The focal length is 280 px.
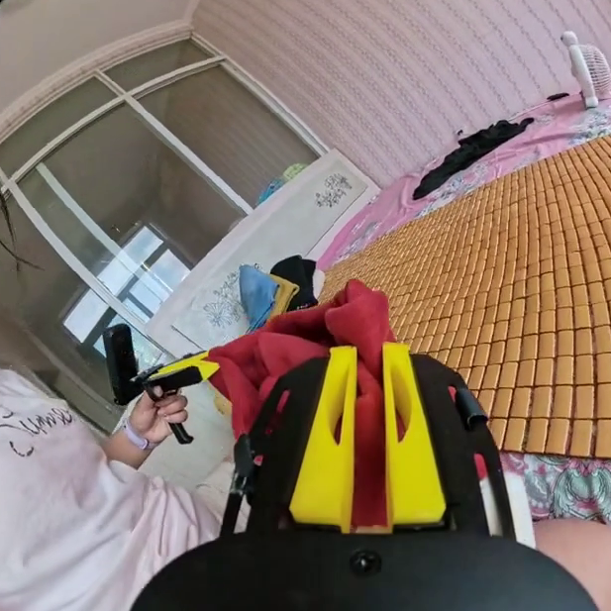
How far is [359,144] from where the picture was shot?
2029 mm

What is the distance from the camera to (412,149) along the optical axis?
5.965 ft

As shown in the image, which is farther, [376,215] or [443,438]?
[376,215]

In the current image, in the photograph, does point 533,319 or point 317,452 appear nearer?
point 317,452

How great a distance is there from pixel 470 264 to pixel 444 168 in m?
0.91

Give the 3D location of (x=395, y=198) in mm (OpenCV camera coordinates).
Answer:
(517, -662, 1573)

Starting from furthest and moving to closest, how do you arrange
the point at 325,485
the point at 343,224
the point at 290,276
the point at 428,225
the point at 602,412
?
the point at 343,224 → the point at 290,276 → the point at 428,225 → the point at 602,412 → the point at 325,485

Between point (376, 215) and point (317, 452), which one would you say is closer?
point (317, 452)

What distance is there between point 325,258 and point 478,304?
1.39m

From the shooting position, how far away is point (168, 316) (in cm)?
143.0

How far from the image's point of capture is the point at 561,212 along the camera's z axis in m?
0.39

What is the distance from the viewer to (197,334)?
1.46m

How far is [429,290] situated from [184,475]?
1.55 metres

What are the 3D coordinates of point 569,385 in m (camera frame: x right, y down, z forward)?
(0.292, 0.082, 0.206)

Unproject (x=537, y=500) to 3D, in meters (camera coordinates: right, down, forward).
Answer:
(0.229, 0.197, 0.168)

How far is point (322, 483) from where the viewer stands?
0.06 metres

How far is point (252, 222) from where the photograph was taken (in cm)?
173.8

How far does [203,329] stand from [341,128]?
1.79 m

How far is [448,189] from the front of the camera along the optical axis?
40.62 inches

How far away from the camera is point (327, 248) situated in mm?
1883

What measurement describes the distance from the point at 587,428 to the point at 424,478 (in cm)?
28.0

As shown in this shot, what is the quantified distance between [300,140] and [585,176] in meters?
2.08

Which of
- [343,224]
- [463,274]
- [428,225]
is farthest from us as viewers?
[343,224]
